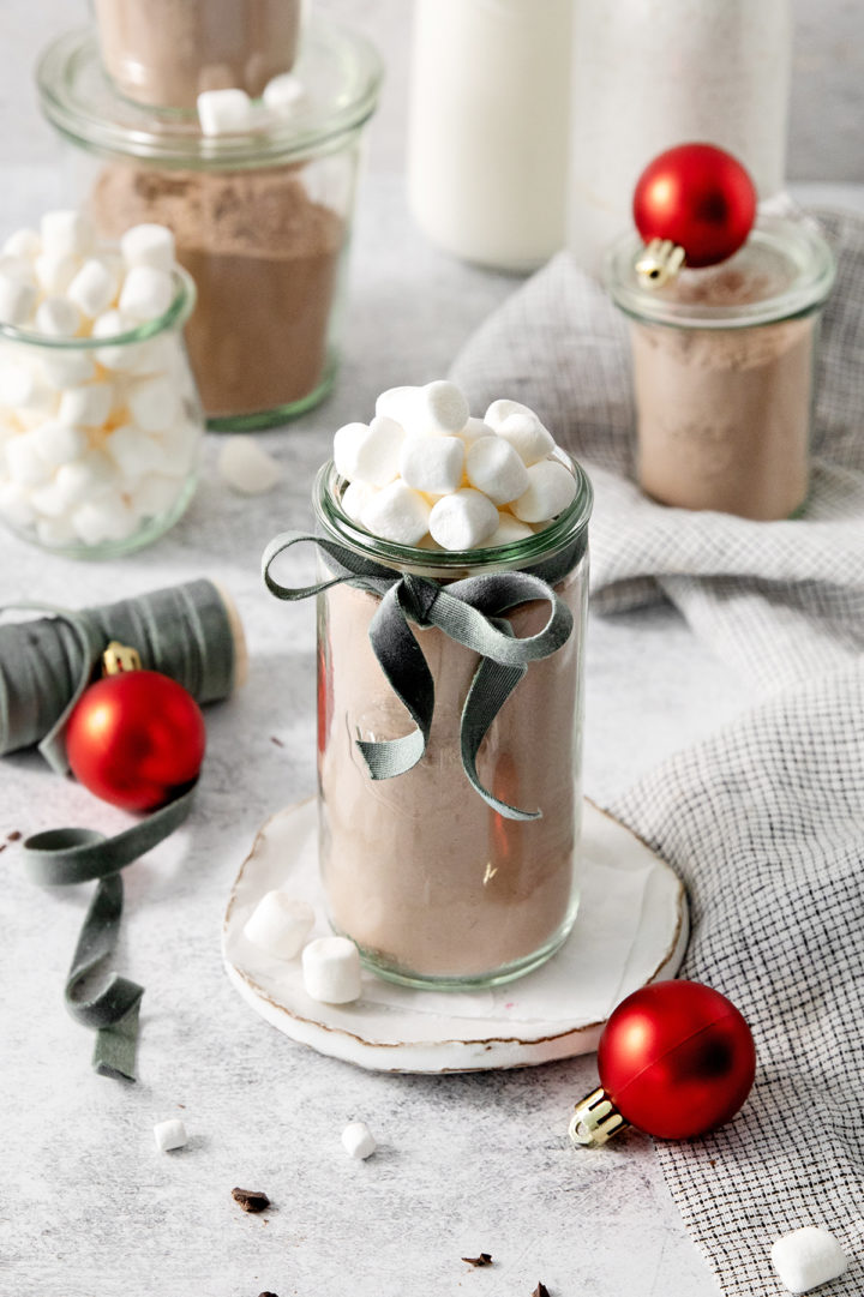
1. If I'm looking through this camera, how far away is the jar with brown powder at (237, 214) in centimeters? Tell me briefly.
Close to 79.4 centimeters.
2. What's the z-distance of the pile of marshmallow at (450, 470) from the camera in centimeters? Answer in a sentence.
It's 52.6 centimeters away.
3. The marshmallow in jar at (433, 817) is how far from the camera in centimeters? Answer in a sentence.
The camera is 56.2 centimeters from the marshmallow in jar at (433, 817).
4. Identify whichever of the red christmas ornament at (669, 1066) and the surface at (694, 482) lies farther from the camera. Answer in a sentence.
It would be the surface at (694, 482).
